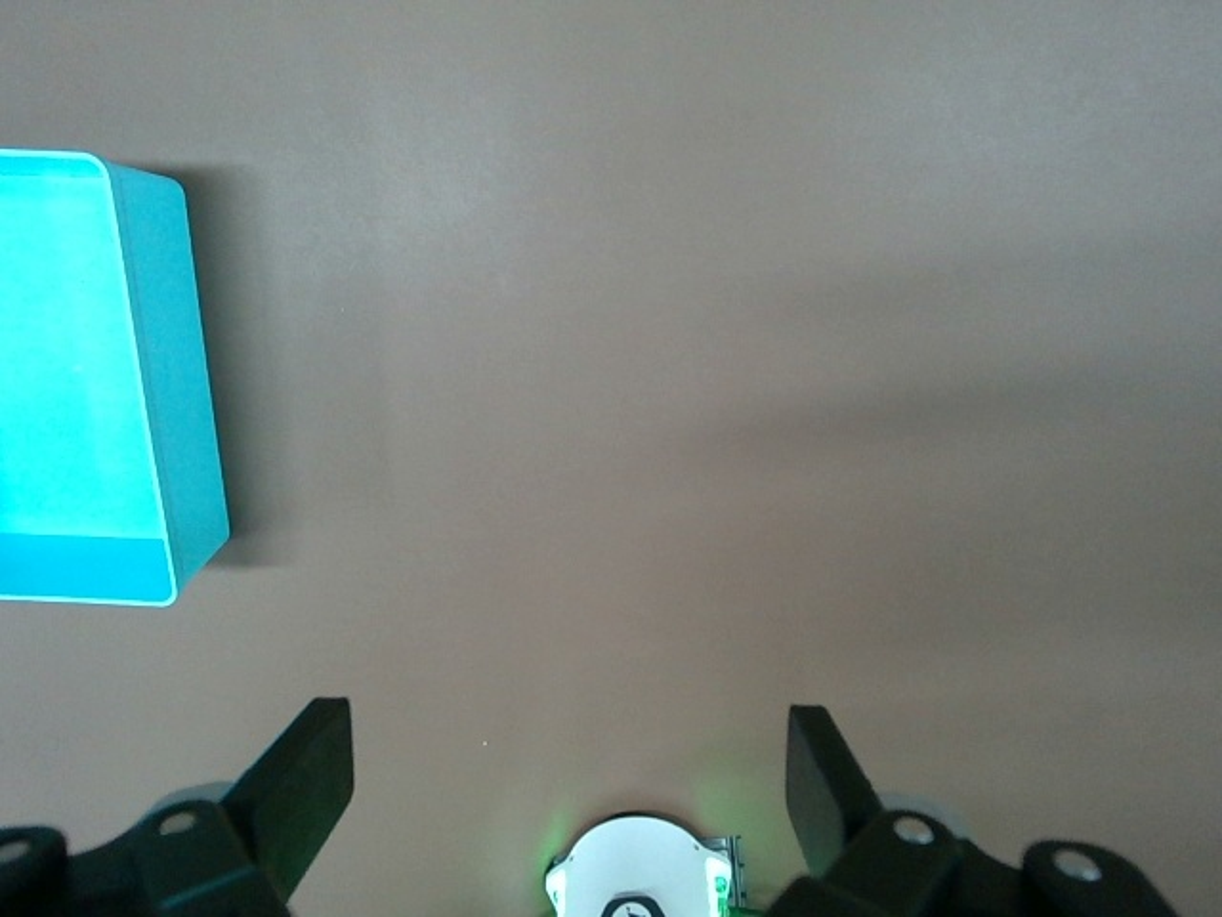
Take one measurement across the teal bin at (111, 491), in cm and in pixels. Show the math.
Actual size ≈ 32.3 cm
Edges: (114, 165), (114, 602)
Apparent size = 602 - 165 = 437 px
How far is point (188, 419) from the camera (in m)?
0.57
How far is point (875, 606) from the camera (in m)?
0.66
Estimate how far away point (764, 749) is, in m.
0.71
